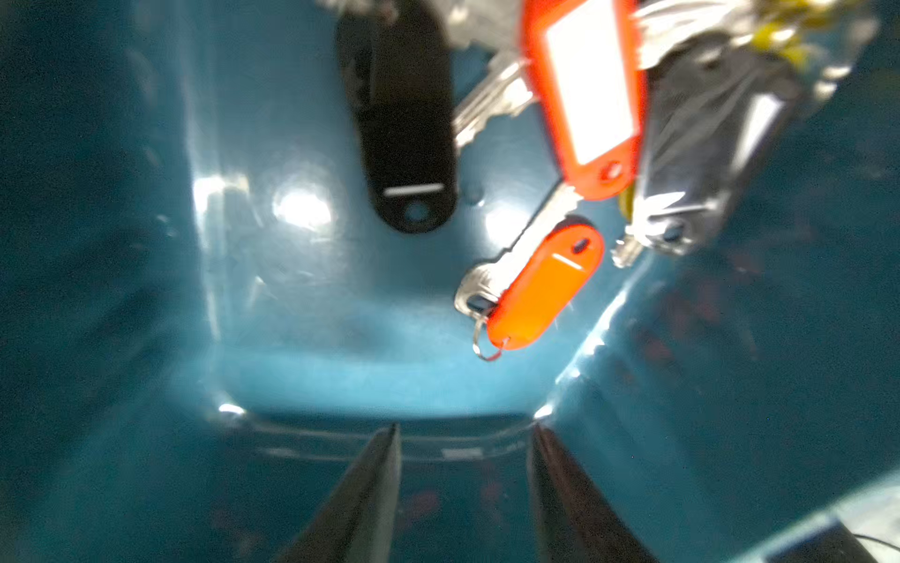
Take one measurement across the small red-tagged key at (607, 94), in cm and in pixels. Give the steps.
Real span ≈ 2.3 cm
Opposite edges: (541, 102), (644, 91)
Apparent span = sqrt((644 - 541)^2 + (102 - 91)^2) = 104 px
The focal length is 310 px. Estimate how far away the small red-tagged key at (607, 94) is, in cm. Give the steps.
Distance from the camera = focal length * real span / apparent span = 310 * 2.3 / 104 = 6.9 cm
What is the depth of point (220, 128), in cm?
6.7
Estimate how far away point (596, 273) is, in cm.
10.4
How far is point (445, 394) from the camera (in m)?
0.12
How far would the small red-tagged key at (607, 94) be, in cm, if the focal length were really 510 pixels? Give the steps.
Distance from the camera = focal length * real span / apparent span = 510 * 2.3 / 104 = 11.3 cm
